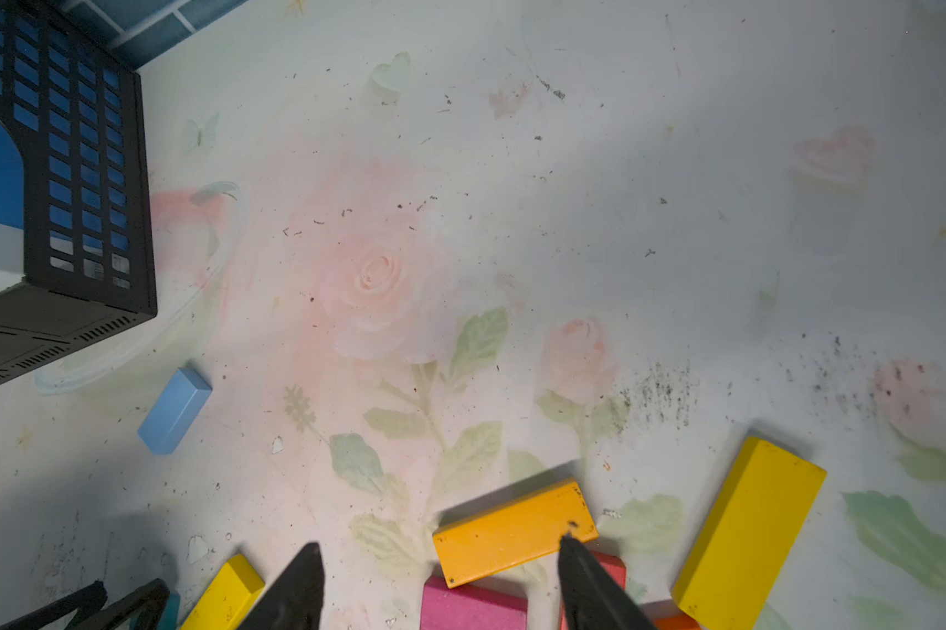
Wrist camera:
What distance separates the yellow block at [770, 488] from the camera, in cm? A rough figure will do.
18
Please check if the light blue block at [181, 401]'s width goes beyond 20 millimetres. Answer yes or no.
yes
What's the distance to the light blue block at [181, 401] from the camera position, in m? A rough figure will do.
0.30
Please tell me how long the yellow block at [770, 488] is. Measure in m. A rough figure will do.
0.09
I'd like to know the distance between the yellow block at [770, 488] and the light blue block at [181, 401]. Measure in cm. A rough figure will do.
38
